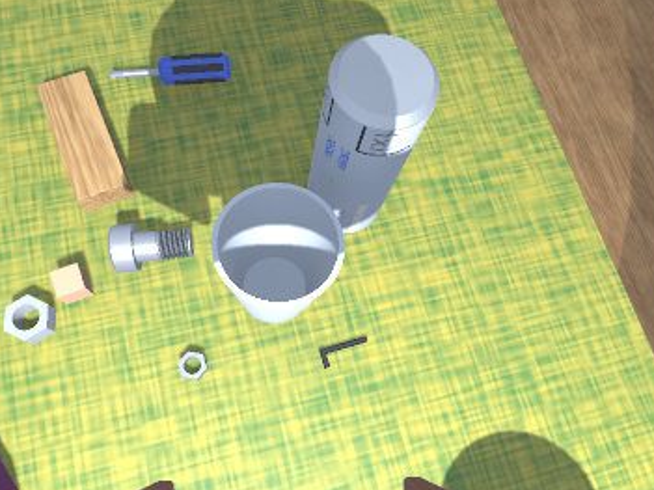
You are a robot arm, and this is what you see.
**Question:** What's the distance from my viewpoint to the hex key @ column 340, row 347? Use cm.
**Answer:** Roughly 32.3cm

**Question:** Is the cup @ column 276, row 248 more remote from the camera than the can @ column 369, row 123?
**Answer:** Yes

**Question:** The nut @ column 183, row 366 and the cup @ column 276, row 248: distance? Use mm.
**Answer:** Roughly 96mm

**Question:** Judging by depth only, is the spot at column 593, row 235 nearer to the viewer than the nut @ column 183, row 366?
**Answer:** No

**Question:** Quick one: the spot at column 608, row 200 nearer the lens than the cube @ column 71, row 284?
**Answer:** No

